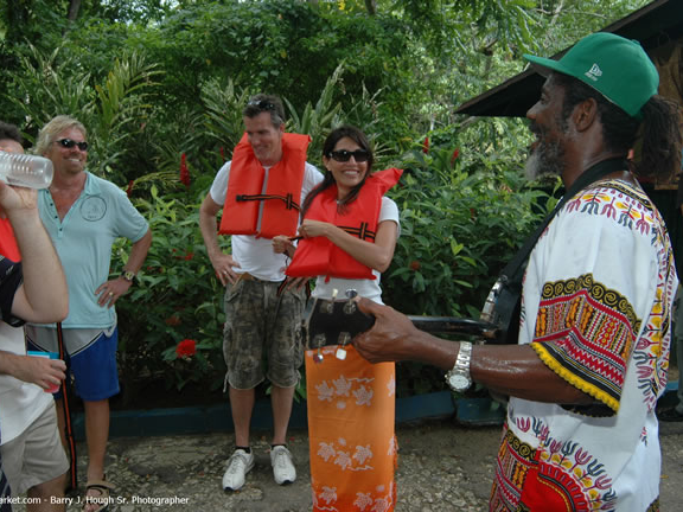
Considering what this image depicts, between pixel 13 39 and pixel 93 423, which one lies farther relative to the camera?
pixel 13 39

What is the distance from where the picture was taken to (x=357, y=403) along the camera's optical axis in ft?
8.78

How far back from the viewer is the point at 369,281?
2889mm

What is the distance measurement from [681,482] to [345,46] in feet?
26.6

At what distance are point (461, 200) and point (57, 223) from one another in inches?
111

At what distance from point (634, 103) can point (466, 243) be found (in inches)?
117

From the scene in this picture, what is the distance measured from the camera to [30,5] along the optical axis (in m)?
9.76

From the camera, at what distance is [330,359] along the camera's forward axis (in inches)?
105

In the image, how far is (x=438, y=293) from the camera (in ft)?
13.1

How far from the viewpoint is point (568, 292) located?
1169 millimetres

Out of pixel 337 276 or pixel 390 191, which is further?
pixel 390 191

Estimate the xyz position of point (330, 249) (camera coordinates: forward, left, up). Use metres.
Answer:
(2.79, 0.06, 0.03)

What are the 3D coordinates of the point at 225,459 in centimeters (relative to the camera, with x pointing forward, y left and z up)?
(366, 76, -133)

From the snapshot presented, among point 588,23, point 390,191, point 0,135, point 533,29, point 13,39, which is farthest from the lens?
point 588,23

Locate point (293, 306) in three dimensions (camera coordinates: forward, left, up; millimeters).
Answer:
(3432, 294, -308)

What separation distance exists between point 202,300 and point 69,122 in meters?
1.47

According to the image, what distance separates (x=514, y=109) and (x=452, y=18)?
14.3 ft

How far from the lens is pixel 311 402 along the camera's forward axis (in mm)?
2754

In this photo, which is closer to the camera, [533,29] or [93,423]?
[93,423]

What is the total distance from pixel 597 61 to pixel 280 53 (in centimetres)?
860

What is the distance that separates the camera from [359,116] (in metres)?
8.43

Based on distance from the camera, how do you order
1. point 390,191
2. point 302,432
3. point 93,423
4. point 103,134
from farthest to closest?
point 103,134 > point 390,191 > point 302,432 > point 93,423

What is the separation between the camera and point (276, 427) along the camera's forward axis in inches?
138
